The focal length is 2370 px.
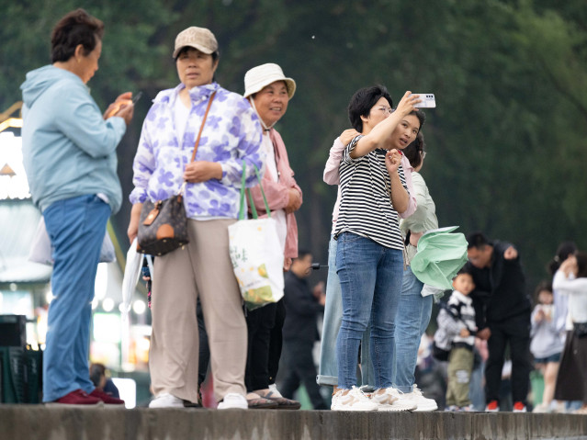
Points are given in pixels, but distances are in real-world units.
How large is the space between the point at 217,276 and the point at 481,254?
1140 centimetres

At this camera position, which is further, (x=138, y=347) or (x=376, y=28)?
(x=376, y=28)

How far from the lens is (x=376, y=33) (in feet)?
197

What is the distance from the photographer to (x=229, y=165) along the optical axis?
11.7 m

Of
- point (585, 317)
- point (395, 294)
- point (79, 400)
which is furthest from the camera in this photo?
point (585, 317)

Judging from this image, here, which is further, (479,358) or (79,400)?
(479,358)

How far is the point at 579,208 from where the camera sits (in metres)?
60.2

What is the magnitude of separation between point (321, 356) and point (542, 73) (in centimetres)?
4710

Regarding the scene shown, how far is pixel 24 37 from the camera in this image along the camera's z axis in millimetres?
52107

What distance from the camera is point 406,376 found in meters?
15.5

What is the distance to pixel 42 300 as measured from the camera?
43.1 m

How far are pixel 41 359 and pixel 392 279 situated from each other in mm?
2932

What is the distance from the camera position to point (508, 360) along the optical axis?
4576cm

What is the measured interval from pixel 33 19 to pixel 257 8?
879cm

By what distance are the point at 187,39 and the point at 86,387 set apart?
189 cm

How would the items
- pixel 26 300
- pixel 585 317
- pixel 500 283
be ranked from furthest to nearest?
pixel 26 300, pixel 585 317, pixel 500 283

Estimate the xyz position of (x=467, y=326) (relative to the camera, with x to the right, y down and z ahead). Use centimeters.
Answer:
(171, 105, 2341)

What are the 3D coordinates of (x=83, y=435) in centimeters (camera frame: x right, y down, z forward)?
(-77, 79, 864)

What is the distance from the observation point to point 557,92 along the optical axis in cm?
6246

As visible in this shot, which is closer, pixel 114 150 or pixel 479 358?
pixel 114 150

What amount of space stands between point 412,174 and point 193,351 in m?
4.82

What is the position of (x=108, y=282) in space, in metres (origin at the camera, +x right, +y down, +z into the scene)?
(-3.51, 1.19, 45.08)

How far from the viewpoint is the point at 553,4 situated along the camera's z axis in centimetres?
6521
